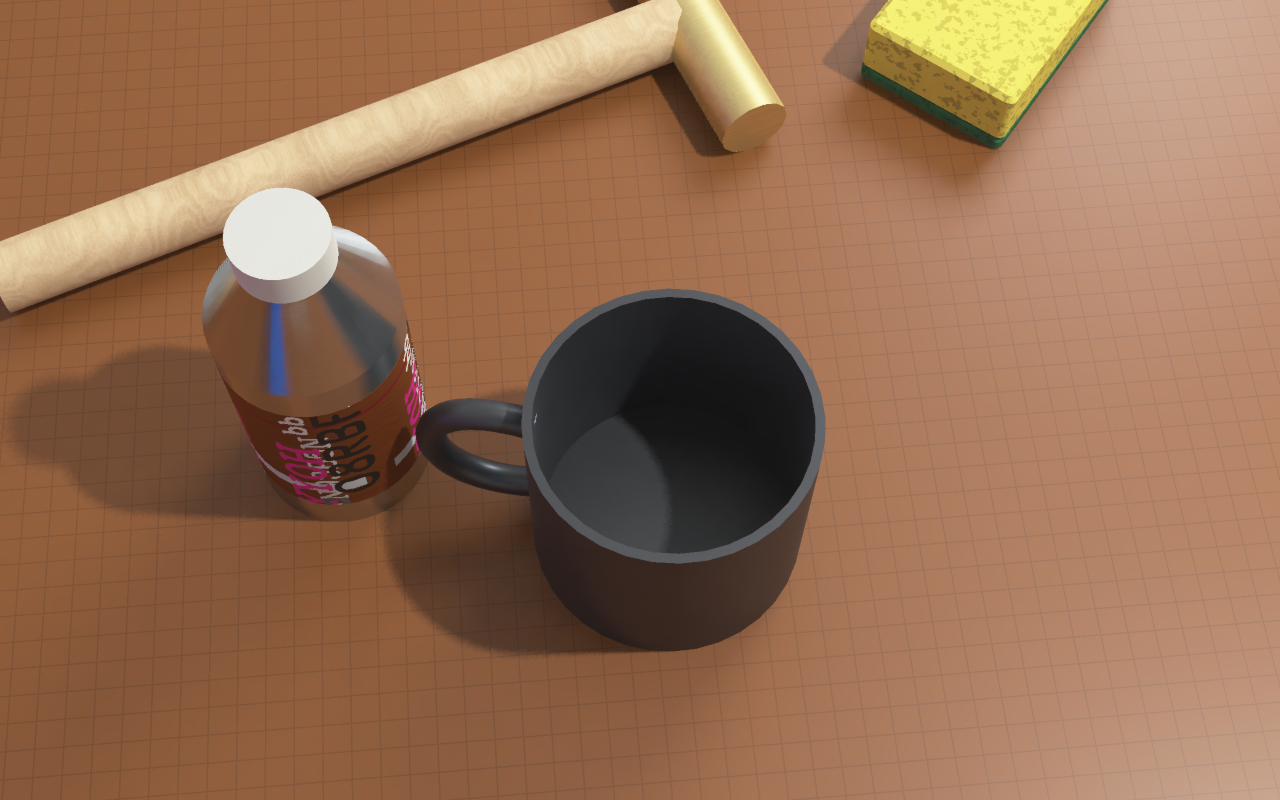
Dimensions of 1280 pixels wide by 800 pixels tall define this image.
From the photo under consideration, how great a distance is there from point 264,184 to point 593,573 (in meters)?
0.202

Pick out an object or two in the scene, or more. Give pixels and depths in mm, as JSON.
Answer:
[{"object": "bottle", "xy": [316, 357], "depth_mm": 507}]

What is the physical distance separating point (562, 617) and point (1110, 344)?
0.221 metres

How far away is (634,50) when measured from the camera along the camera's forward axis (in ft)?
2.169

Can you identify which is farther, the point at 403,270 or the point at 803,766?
the point at 403,270

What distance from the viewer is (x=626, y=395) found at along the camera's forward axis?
1.975 feet

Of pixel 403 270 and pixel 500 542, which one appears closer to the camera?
pixel 500 542

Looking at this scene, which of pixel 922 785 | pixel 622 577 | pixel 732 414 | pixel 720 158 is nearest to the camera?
pixel 622 577

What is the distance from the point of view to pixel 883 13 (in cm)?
65.7

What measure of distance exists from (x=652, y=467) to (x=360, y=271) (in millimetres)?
139

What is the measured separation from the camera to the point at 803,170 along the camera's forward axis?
0.663 metres

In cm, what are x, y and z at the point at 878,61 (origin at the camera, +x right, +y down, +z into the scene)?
(9.1, -12.9, 66.9)

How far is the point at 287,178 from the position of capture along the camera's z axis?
0.634 m

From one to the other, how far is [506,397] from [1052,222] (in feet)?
0.700

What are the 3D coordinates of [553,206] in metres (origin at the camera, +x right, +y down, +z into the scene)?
(-0.032, -0.072, 0.655)

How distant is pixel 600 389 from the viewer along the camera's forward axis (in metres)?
0.589

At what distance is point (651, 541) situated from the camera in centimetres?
59.2

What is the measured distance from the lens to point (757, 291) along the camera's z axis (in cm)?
64.0
